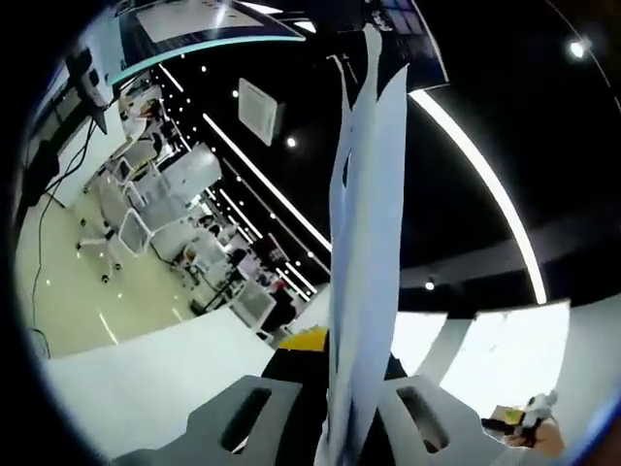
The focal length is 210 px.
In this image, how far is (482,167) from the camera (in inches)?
48.98

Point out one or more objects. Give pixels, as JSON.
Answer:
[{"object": "white tabletop", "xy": [155, 379]}]

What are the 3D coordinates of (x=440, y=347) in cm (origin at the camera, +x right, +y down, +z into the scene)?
(185.3, 190.8, 269.6)

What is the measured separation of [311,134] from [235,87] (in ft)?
6.519

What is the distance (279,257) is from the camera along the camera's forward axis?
301.9cm

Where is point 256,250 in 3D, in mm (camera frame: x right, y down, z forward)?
(-1053, 247, 2801)

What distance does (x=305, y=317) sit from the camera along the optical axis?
5473 mm

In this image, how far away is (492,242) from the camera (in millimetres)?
1956

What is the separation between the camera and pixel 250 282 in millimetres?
2065

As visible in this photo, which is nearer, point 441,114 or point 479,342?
point 441,114

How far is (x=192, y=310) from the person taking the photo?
236.8 cm

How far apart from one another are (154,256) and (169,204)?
180.4 cm

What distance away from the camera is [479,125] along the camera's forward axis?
132.3 centimetres

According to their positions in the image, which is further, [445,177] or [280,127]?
[280,127]

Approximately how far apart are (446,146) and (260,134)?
8.959 feet

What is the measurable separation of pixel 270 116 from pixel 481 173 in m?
2.684

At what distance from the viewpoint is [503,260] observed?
6.381ft

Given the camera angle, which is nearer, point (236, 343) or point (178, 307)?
point (236, 343)
